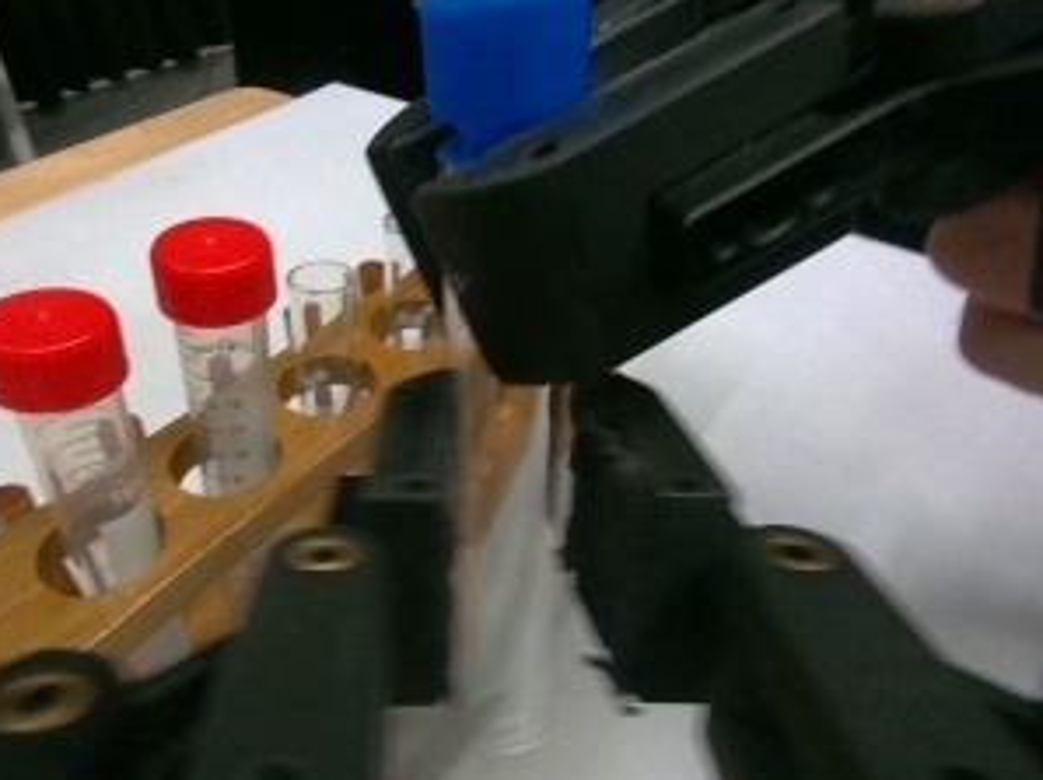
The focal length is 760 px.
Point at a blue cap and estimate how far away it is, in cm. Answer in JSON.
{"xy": [509, 36], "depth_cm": 7.0}
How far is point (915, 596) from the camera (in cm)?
23.7
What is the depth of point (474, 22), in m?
0.070
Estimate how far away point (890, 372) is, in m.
0.321
